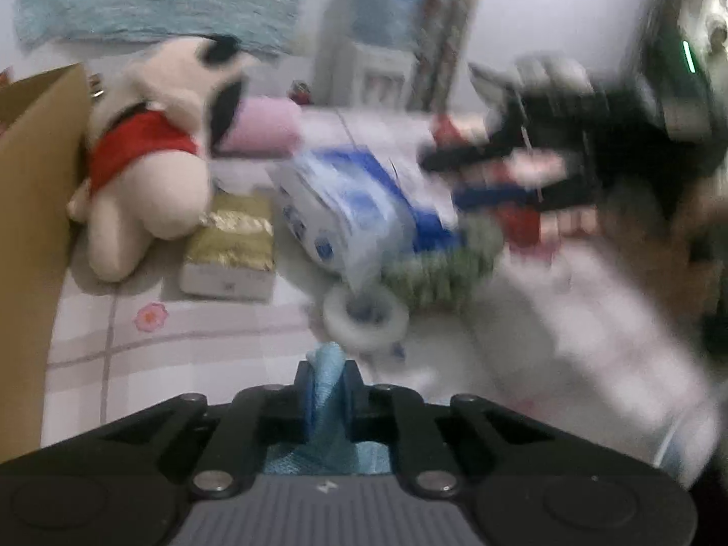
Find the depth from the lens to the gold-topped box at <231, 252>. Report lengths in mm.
~194 millimeters.

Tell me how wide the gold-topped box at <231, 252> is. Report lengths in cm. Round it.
~5 centimeters.

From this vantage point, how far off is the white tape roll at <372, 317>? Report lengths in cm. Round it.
~21 centimeters.

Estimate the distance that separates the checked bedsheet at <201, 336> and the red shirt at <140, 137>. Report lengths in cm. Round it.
~11 centimeters.

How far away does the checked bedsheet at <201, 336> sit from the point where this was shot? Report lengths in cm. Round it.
~19 centimeters.

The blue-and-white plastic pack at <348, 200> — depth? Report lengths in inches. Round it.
~8 inches.

